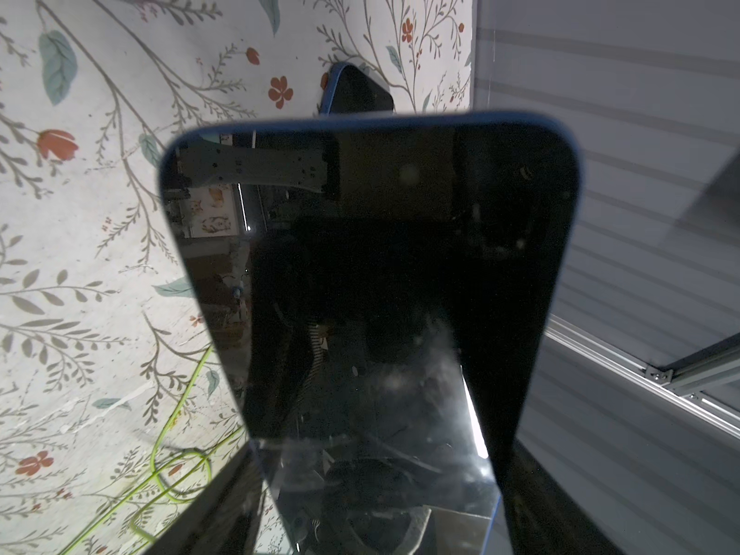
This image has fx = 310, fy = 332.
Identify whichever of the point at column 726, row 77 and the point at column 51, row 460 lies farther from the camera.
point at column 726, row 77

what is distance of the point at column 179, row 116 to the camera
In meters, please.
0.156

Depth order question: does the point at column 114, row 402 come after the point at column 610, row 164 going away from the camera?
no

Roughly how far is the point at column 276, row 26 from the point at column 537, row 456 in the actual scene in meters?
0.748

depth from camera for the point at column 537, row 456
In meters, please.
0.613

